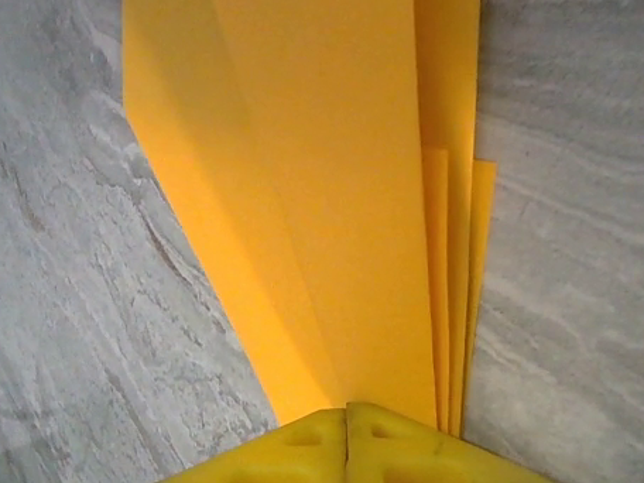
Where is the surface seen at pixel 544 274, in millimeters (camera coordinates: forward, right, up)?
(69, 28, -4)

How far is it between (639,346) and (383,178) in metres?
0.039

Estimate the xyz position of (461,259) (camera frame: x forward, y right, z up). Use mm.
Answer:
(75, 19, -2)

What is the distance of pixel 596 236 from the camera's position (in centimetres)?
6.4

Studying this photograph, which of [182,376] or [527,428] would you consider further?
[182,376]

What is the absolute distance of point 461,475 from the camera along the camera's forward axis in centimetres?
7.0

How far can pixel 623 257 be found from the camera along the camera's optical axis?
0.203ft

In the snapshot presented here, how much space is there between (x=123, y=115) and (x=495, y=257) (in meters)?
0.108

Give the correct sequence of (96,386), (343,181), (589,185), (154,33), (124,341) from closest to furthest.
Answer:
1. (589,185)
2. (343,181)
3. (154,33)
4. (124,341)
5. (96,386)

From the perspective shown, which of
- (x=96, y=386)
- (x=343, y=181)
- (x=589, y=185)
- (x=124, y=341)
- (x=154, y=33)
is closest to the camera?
(x=589, y=185)

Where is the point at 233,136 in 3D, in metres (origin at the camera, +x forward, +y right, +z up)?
(0.106, -0.017, 0.020)

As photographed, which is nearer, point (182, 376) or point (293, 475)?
point (293, 475)

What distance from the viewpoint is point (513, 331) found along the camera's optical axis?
73 mm

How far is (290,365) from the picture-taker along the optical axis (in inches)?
4.14

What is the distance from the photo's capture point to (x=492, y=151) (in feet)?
0.235

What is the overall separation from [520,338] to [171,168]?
0.086 meters

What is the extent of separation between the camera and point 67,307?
191mm

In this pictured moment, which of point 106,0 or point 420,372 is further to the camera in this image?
point 106,0

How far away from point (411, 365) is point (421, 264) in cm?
1.6

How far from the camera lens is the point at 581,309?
0.217 ft

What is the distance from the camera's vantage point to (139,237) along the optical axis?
0.146 meters

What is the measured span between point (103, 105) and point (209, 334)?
71 millimetres
